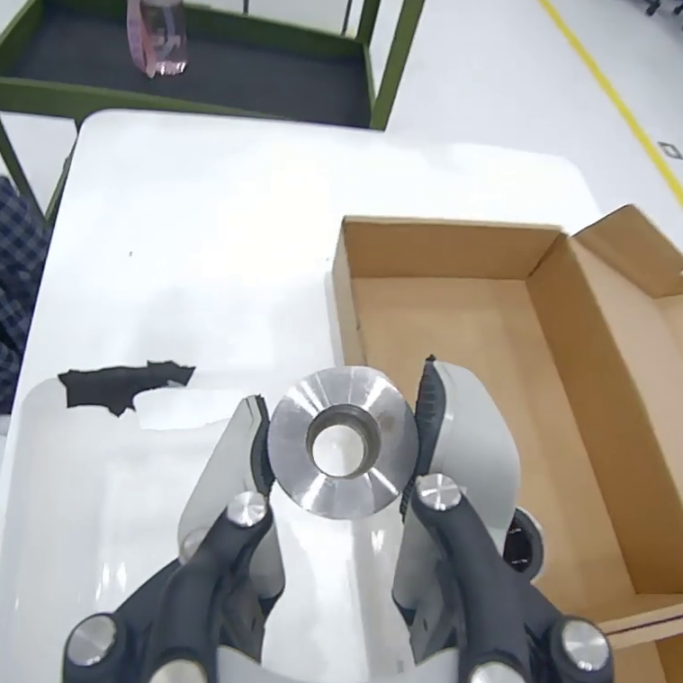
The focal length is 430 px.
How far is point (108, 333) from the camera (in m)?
0.335
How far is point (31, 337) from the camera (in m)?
0.324
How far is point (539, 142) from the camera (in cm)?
163.3
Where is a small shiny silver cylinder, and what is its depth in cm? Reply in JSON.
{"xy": [357, 397], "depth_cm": 11.4}
